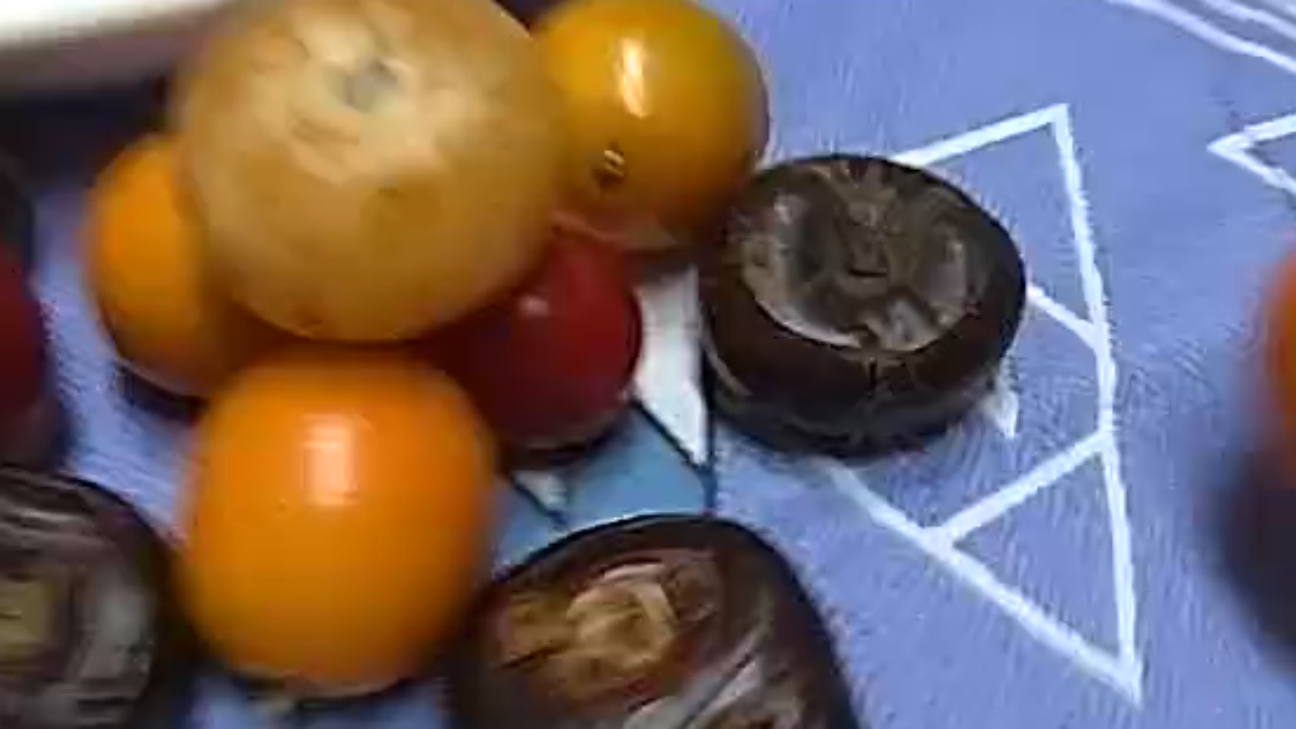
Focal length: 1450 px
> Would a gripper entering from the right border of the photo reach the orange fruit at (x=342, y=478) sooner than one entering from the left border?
No
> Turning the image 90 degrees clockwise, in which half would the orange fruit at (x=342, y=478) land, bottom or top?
Top
